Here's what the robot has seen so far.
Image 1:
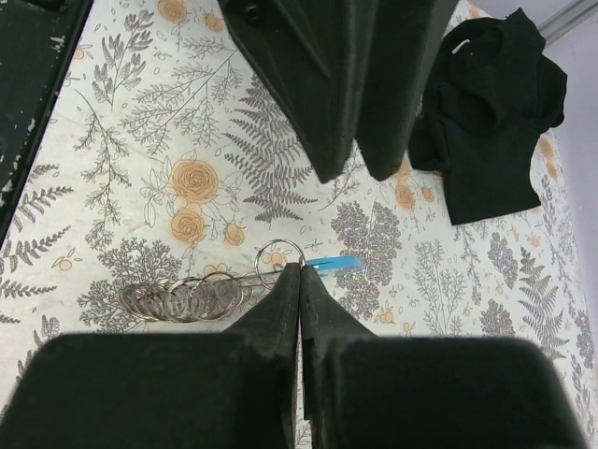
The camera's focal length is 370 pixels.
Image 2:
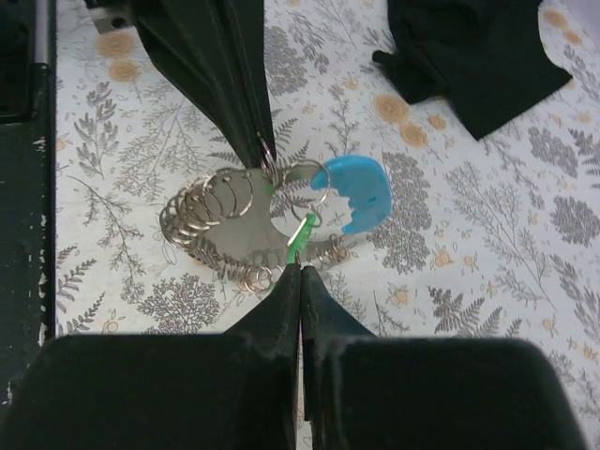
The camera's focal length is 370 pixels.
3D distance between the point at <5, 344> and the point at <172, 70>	22.6 centimeters.
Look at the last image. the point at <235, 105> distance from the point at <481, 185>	31.7 centimeters.
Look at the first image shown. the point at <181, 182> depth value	30.5 centimeters.
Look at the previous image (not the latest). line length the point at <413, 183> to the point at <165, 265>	29.2 centimeters.
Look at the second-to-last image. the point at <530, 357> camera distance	3.3 centimeters.
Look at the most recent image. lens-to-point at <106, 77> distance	35.9 centimeters.
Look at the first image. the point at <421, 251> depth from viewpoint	41.1 centimeters.
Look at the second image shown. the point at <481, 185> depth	38.1 centimeters.
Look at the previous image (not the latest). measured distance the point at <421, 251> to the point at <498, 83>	27.9 centimeters.
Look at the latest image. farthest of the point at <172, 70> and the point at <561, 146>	The point at <561, 146>.
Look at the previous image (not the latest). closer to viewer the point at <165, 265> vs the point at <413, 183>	The point at <165, 265>.
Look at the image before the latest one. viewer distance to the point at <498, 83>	50.1 centimeters.
